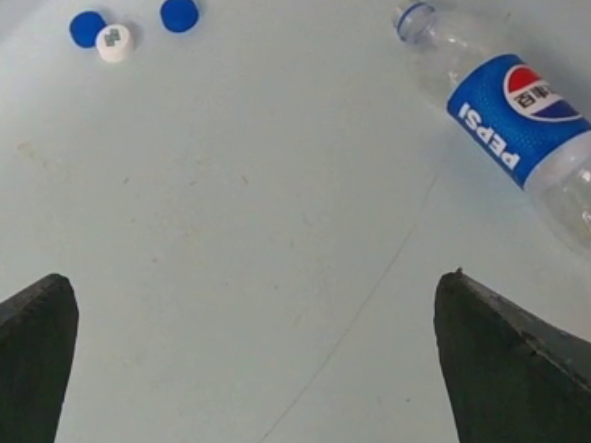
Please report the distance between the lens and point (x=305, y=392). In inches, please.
around 17.0 in
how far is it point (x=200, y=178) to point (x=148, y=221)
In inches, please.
around 1.9 in
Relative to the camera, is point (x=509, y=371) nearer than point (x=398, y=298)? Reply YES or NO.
YES
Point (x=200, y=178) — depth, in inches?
around 19.7 in
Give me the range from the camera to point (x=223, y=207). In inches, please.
around 19.2 in
